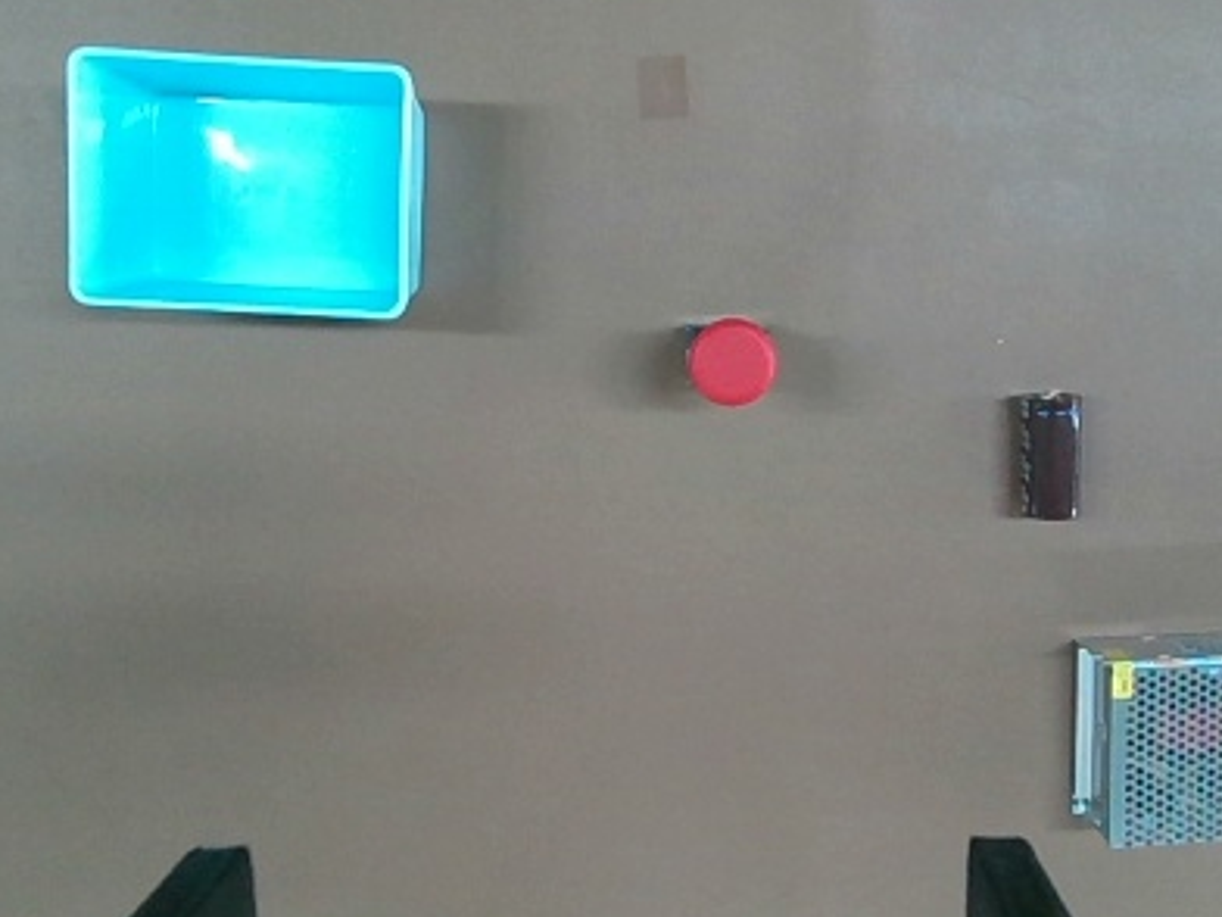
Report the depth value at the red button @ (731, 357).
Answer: 52.8cm
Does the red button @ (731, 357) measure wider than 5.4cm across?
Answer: nope
